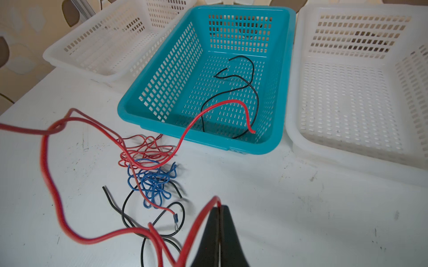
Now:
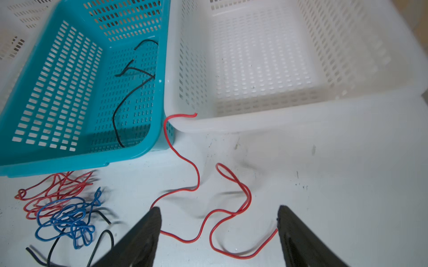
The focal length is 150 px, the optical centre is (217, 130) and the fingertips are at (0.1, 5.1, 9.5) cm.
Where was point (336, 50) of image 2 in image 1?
out of view
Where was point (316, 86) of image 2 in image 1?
[407, 155]
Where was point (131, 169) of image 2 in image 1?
[206, 158]
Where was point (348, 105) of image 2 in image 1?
out of view
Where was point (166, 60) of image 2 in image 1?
[289, 84]
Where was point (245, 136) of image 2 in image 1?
[323, 172]
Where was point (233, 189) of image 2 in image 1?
[303, 218]
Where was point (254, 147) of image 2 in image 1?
[331, 186]
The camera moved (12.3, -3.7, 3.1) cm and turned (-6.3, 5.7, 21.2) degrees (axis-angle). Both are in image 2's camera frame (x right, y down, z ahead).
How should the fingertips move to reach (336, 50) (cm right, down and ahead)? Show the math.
In image 1: out of view, so can't triangulate
Depth ≈ 22.0 cm
Right of the camera ≈ 17.4 cm
Down from the camera ≈ -11.0 cm
From the fingertips = (right, down, depth) - fingertips = (17.4, -11.0, 22.0) - (0.1, 5.1, 9.5) = (17.3, -16.1, 12.5) cm
Between the fingers? no
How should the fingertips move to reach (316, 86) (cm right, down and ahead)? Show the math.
In image 1: (407, 155)
Lens distortion: small
With the camera's turn undone = (407, 155) rotated by (6.3, -5.7, -21.2) degrees = (368, 76)
Shift in x = 368 - 316 = 52 px
Pixels from centre = 368 - 217 = 151 px
Depth = (focal length · move right - pixels from centre · move ahead) / shift = (150 · 12.3 - 151 · 3.1) / 52 = (1845 - 468.1) / 52 = 1376.9 / 52 = 26.5 cm
Right of the camera ≈ 17.5 cm
Down from the camera ≈ -7.3 cm
From the fingertips = (right, down, depth) - fingertips = (17.5, -7.3, 26.5) - (0.1, 5.1, 9.5) = (17.4, -12.4, 17.0) cm
Between the fingers? no
